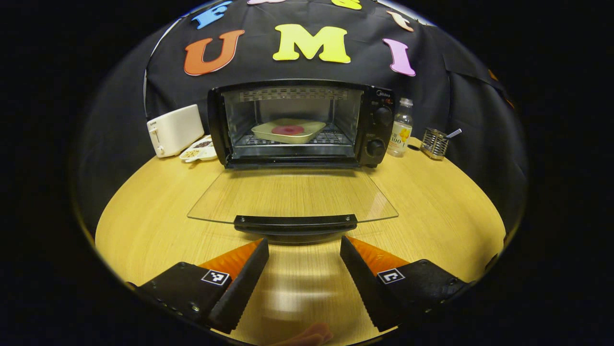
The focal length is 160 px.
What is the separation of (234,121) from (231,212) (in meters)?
0.214

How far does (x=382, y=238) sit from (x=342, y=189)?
124 mm

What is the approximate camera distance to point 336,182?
0.285 m

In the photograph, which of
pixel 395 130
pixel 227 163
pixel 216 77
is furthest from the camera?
pixel 216 77

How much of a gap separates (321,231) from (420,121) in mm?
835

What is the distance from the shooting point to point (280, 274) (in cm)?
13.6

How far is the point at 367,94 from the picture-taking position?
21.4 cm

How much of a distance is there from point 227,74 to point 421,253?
86.7 centimetres

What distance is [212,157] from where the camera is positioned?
1.171 ft

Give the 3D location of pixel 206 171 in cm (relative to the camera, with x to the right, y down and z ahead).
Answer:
(-24.1, -1.0, 31.7)

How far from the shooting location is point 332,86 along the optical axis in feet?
0.708

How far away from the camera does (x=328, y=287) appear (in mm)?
121

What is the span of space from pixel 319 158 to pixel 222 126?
204 millimetres

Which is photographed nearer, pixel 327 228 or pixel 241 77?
pixel 327 228

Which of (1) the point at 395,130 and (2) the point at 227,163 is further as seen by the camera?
(1) the point at 395,130

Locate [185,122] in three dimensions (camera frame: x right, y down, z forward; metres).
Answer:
(-0.431, -0.216, 0.397)

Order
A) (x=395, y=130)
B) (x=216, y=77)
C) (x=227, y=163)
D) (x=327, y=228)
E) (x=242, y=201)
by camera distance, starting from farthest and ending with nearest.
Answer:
(x=216, y=77)
(x=395, y=130)
(x=227, y=163)
(x=242, y=201)
(x=327, y=228)

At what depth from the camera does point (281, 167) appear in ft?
1.056

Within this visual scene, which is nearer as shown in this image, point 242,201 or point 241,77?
point 242,201

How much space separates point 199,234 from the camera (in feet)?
0.561

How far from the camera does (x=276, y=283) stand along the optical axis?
0.124 m

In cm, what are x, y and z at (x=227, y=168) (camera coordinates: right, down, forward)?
(-17.0, -1.6, 30.3)

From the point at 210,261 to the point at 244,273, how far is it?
0.109 feet
